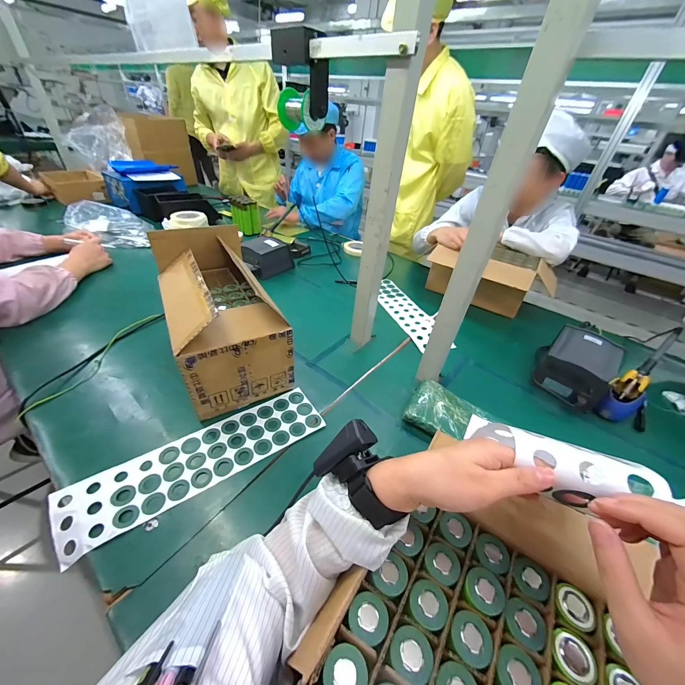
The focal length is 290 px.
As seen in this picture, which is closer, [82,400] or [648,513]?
[648,513]

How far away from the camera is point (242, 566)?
309mm

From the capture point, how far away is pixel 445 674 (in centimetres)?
22.1

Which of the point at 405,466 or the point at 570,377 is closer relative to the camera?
the point at 405,466

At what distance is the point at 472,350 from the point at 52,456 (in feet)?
2.911

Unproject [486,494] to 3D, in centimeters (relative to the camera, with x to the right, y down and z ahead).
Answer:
(11.3, 11.9, 22.9)

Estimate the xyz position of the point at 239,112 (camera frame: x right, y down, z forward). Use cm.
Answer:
(-55.9, -124.2, 158.0)

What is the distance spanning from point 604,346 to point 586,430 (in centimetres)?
20.6

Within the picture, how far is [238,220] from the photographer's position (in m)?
1.319

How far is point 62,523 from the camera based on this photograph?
401 mm

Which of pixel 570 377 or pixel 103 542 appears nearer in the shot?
pixel 103 542

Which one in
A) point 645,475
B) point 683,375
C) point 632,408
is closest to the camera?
point 645,475

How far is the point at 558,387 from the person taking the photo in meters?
0.659

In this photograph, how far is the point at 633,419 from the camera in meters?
0.644

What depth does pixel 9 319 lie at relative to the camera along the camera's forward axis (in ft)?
2.293

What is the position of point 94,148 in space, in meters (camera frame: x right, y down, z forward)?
(-1.388, -1.089, 1.637)

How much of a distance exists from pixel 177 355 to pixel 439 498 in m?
0.412

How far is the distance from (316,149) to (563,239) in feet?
3.665

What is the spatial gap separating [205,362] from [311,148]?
51.77 inches

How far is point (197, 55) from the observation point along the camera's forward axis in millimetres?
689

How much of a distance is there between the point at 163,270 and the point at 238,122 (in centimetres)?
142.5

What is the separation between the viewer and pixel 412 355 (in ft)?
2.409

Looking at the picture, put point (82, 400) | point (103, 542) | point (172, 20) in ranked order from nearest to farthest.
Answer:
1. point (103, 542)
2. point (82, 400)
3. point (172, 20)
